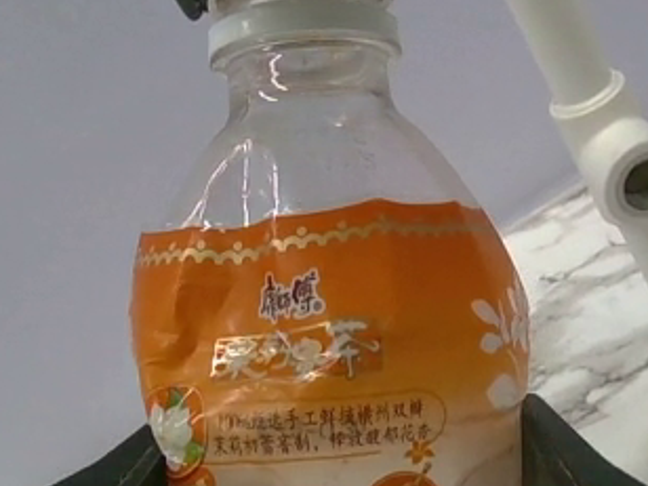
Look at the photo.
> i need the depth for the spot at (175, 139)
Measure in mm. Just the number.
608
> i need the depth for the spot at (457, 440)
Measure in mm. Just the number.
106
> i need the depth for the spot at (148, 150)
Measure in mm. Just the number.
608
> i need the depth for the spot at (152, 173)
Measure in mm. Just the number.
614
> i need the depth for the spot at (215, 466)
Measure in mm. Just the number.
107
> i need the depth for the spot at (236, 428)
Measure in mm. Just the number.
105
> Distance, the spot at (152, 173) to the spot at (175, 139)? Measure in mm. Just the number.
30
